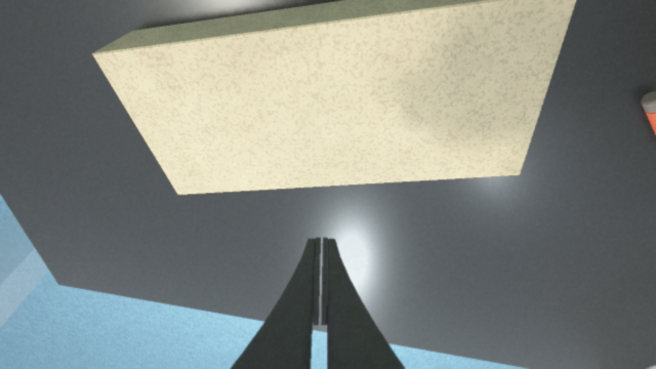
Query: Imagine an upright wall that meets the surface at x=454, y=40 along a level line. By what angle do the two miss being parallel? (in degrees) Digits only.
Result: 90
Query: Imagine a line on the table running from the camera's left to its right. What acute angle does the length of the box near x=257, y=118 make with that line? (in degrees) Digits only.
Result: 8
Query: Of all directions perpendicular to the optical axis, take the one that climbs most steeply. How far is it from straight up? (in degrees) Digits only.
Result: 48
